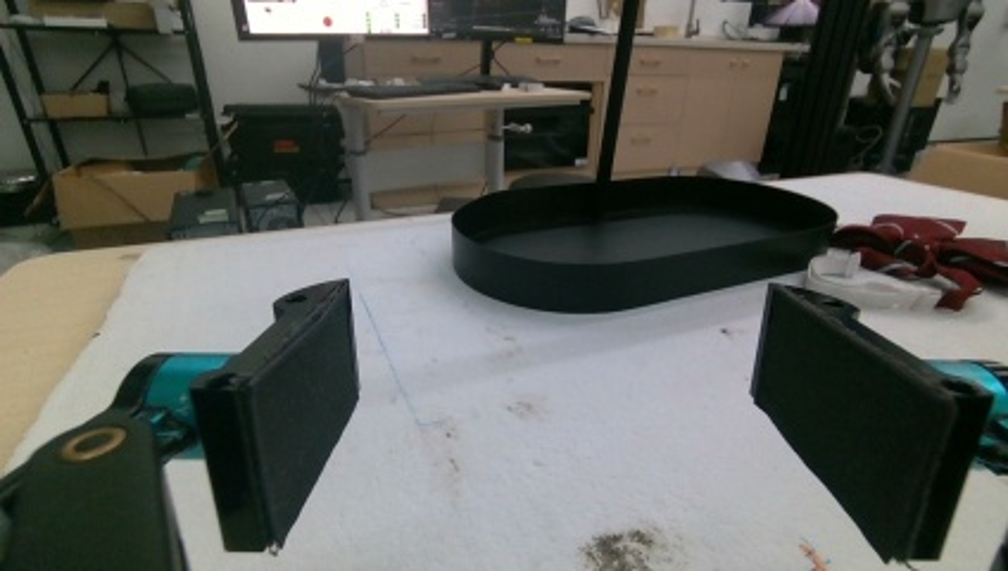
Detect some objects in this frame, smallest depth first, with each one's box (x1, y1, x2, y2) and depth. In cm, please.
- dark red cloth: [830, 214, 1008, 309], 34.8 cm
- black oval tray: [452, 176, 837, 314], 39.3 cm
- black keyboard: [345, 83, 480, 100], 154.4 cm
- black keyboard: [418, 74, 535, 90], 175.9 cm
- small wooden desk: [335, 88, 590, 221], 189.1 cm
- cardboard box: [52, 155, 216, 247], 208.6 cm
- cardboard box: [40, 93, 109, 119], 232.4 cm
- wooden drawer cabinet: [349, 40, 480, 79], 238.8 cm
- wooden drawer cabinet: [628, 48, 689, 76], 264.3 cm
- wooden drawer cabinet: [494, 43, 611, 81], 266.0 cm
- wooden drawer cabinet: [620, 76, 687, 124], 273.8 cm
- wooden drawer cabinet: [613, 124, 680, 174], 284.1 cm

